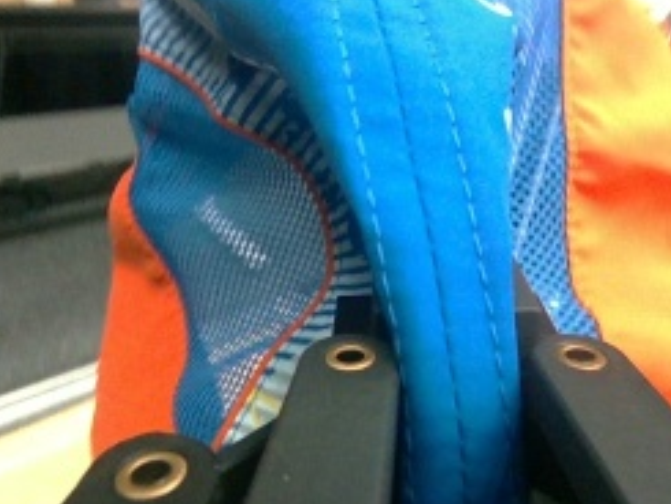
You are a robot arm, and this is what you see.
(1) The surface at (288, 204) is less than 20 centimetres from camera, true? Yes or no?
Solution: Yes.
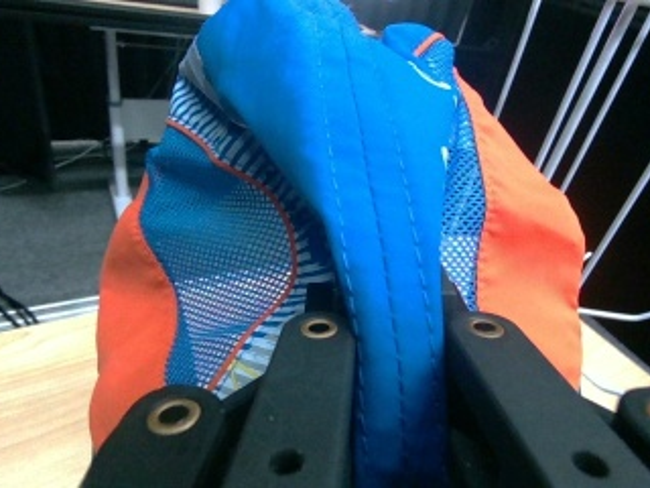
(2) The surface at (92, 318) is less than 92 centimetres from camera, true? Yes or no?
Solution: Yes.
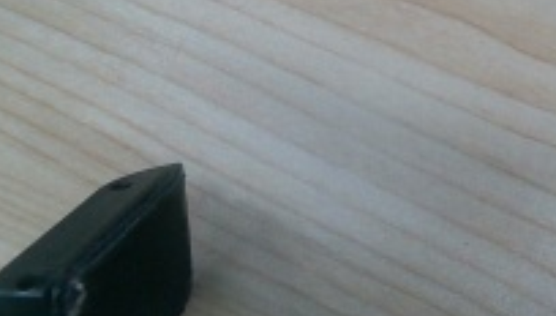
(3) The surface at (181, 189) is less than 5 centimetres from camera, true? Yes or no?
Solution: No.
